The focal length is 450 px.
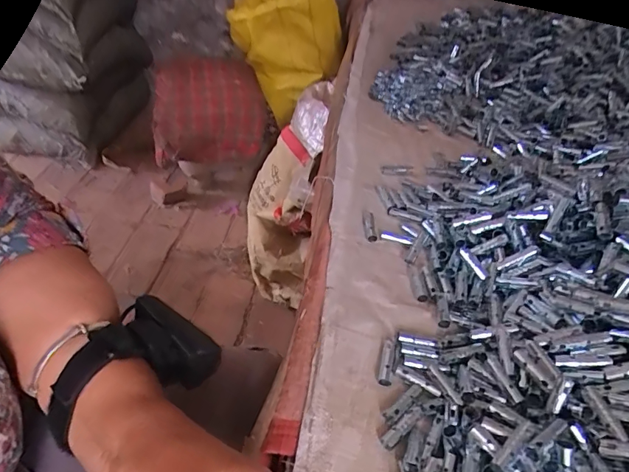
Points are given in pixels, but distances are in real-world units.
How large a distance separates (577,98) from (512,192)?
29.0 centimetres

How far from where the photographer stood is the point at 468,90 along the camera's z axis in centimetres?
68.7

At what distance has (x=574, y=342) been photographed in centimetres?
34.9

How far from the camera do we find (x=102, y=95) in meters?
1.171

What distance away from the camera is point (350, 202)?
20.36 inches

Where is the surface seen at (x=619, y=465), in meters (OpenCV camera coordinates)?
(0.195, 0.147, 0.285)

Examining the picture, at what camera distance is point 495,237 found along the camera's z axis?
1.481 ft

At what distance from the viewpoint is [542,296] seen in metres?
0.399

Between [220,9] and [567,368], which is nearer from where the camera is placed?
[567,368]

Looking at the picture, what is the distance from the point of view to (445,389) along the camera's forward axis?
1.139ft

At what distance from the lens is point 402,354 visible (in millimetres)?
381

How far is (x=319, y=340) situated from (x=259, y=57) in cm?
83.1

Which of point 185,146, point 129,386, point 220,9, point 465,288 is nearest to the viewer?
point 129,386

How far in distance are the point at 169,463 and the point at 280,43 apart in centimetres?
89.9

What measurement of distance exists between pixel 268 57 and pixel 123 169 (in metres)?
0.491

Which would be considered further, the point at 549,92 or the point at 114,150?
the point at 114,150

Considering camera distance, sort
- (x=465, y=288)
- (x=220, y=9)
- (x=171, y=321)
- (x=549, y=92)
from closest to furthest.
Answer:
(x=171, y=321)
(x=465, y=288)
(x=549, y=92)
(x=220, y=9)

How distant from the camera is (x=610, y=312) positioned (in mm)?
357

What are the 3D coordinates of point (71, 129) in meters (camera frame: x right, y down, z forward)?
(-0.593, -0.260, 1.087)

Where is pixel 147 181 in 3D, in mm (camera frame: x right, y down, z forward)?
(-424, -137, 1131)

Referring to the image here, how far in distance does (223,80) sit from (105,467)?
2.960 ft

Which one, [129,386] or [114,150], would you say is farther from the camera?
[114,150]

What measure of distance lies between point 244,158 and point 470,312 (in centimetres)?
80.3
